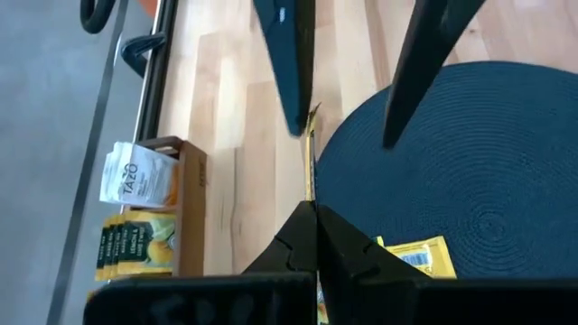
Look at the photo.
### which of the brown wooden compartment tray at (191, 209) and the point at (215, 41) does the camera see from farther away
point at (215, 41)

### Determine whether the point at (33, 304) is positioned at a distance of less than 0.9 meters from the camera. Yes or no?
No

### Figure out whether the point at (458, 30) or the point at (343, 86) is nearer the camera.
point at (458, 30)

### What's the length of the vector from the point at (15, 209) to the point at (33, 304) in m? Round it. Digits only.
0.56

